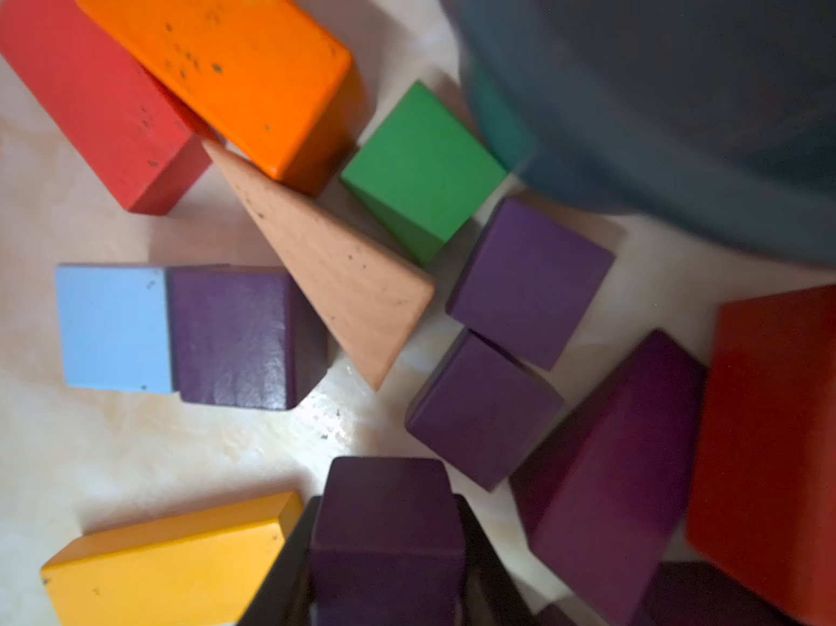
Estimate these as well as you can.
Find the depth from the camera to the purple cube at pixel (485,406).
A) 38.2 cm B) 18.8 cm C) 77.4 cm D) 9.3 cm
D
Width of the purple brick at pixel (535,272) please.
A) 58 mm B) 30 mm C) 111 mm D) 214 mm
B
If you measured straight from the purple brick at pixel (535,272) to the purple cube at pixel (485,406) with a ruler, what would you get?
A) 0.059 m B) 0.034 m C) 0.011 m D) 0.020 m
B
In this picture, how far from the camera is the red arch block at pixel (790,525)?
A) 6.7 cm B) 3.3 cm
A
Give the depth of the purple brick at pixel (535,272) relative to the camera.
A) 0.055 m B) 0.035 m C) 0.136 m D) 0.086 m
D
